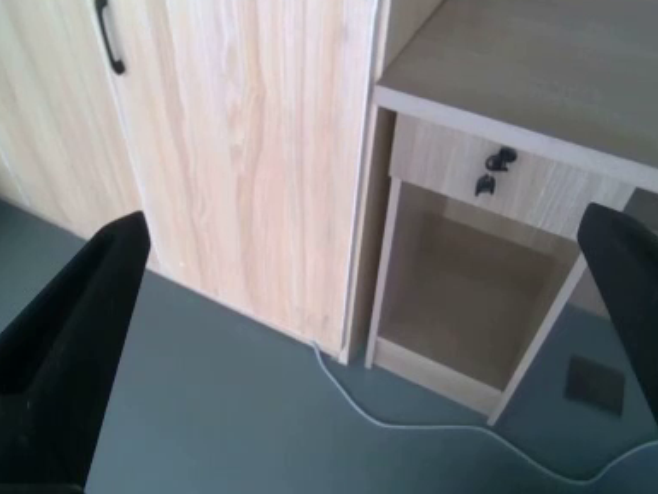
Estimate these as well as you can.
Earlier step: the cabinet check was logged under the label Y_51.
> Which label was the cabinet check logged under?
Label Y_51
> Are the camera and pixel x=65, y=194 separated by more than 58 cm?
Yes
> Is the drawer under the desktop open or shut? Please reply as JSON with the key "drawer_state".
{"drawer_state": "shut"}
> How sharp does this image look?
It looks rather soft and slightly blurry.
> Please tell me the depth of the floor near x=258, y=429 as seen from the camera.
Approximately 104 cm
> If you measured straight from pixel x=368, y=341 to pixel x=166, y=226 with a ruler, what would you get?
Approximately 44 cm
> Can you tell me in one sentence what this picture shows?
A gripper's two dark fingers frame a view of pale wood-look furniture, including a cabinet and a desk with a drawer, standing on a grey floor with a light cable running across it.
